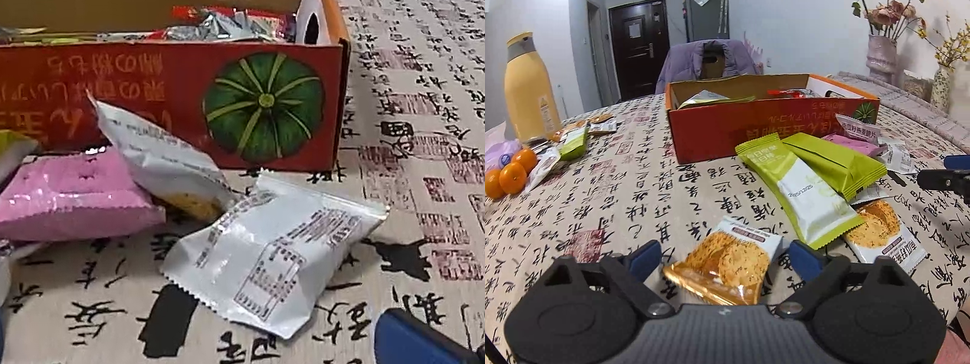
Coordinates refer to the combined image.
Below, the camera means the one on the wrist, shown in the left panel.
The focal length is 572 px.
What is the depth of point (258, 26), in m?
0.43
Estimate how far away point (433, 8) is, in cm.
60.8
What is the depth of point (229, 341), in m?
0.20
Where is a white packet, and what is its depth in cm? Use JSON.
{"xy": [278, 246], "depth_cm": 21.3}
